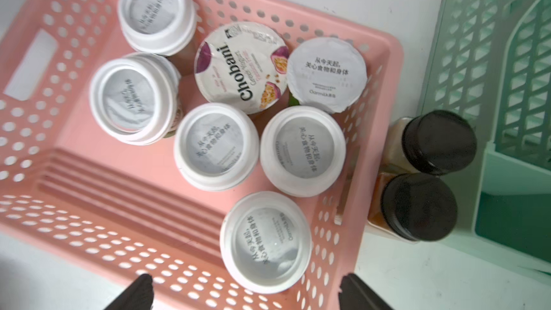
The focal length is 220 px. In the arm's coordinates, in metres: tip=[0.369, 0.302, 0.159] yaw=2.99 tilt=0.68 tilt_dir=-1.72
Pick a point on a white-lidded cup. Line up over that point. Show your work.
White-lidded cup: pixel (265, 242)
Spot straight below the gripper: (246, 255)
Error right in the image ≈ 0.015 m
Error up in the image ≈ 0.009 m
Image right, in the arm's axes = (cos(yaw), sin(yaw)) = (cos(2.99), sin(2.99)) = (-0.989, 0.151)
Image up, in the arm's axes = (-sin(yaw), cos(yaw)) = (-0.151, -0.989)
Move = error right × image right + error up × image up = 0.015 × (-0.989, 0.151) + 0.009 × (-0.151, -0.989) = (-0.016, -0.007) m
Target = tip + move = (0.369, 0.302) + (-0.016, -0.007) = (0.353, 0.295) m
Distance to move = √((-0.016)² + (-0.007)²) = 0.017 m
Lined up already (within 0.02 m)? 0.017 < 0.02, so yes
